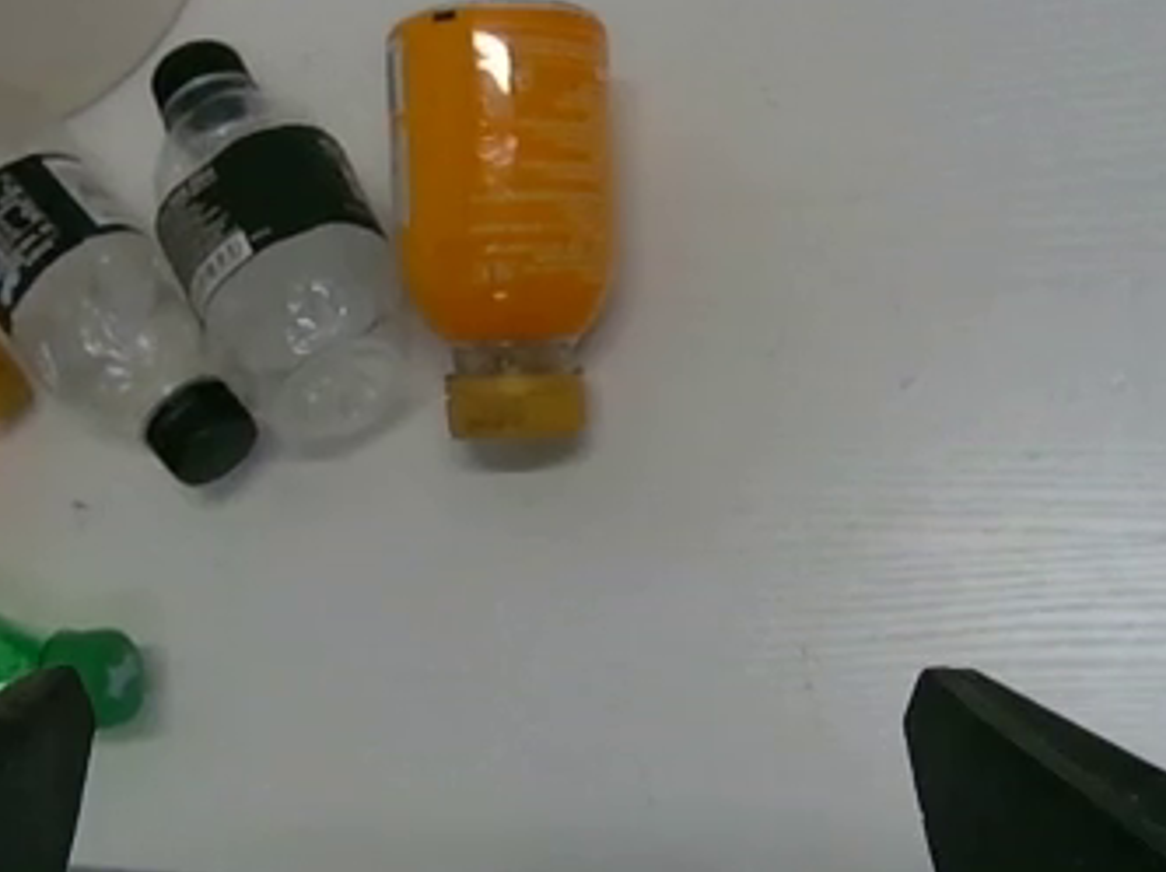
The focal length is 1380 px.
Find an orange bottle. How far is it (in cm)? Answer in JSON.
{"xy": [498, 78], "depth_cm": 36.3}
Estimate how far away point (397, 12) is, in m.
0.452
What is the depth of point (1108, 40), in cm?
37.8
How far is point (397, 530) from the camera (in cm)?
42.1
